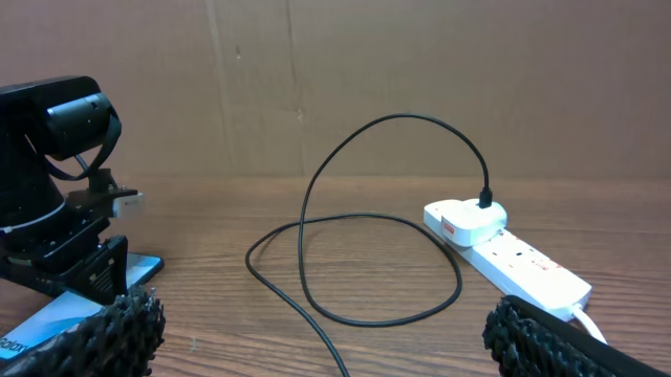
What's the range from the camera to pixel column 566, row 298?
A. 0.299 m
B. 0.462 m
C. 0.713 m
A.
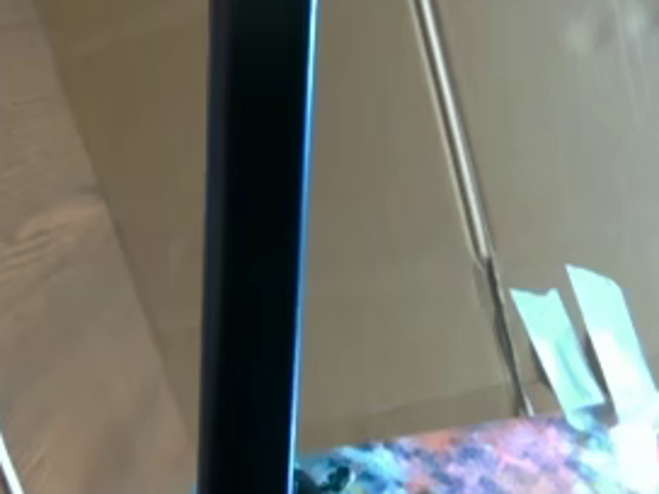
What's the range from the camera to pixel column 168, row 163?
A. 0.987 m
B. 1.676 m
A.
